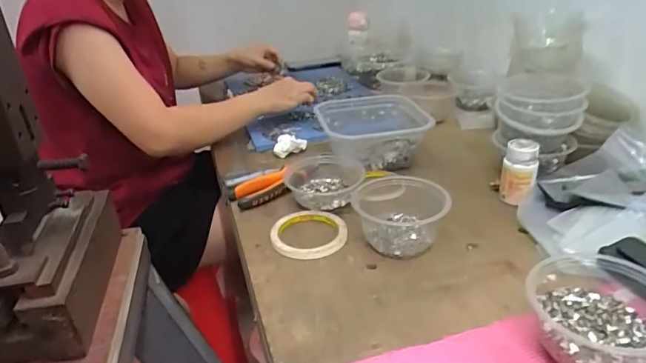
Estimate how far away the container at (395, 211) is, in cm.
60.1
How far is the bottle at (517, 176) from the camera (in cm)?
64.2
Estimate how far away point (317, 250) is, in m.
0.60
